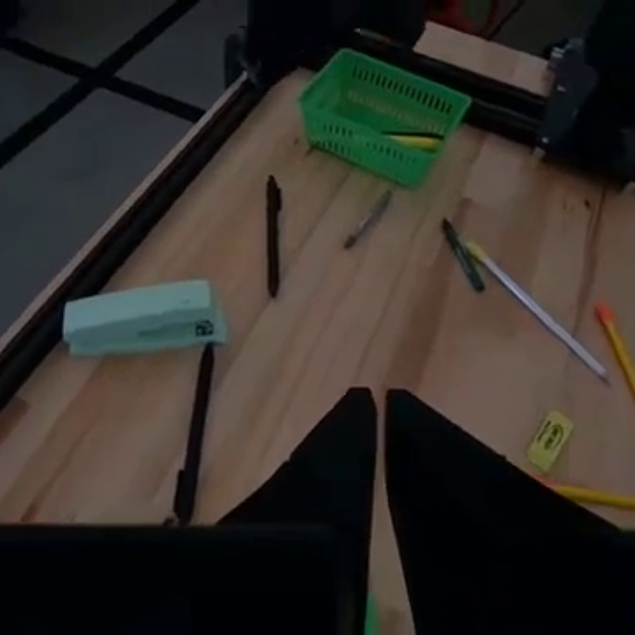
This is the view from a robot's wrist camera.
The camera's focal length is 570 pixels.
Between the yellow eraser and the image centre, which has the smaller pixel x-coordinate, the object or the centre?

the centre

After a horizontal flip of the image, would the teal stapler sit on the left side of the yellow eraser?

no

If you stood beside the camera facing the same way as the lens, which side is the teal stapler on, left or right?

left

